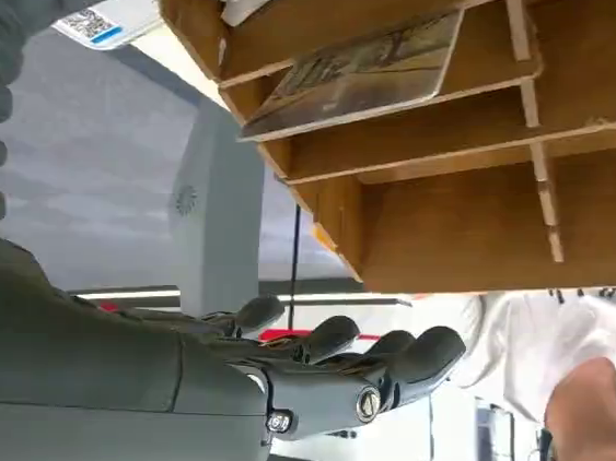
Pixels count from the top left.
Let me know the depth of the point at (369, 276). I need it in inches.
It's about 9.9 in away.
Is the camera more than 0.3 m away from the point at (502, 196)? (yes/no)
No
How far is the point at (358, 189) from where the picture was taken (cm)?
About 26.0 cm from the camera.
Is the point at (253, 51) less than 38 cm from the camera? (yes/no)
Yes
